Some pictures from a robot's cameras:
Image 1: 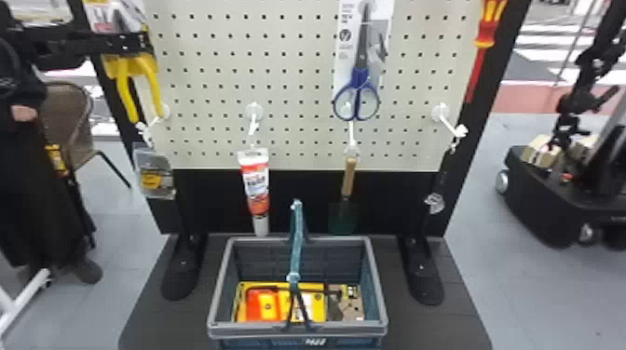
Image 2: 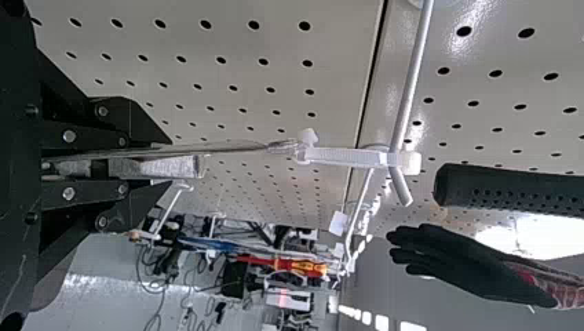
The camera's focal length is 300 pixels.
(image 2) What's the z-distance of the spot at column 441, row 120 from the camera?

Approximately 221mm

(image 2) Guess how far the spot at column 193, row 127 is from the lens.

Approximately 290mm

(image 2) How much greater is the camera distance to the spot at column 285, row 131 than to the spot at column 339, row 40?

Approximately 102mm

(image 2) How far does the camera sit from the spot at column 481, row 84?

Approximately 182mm

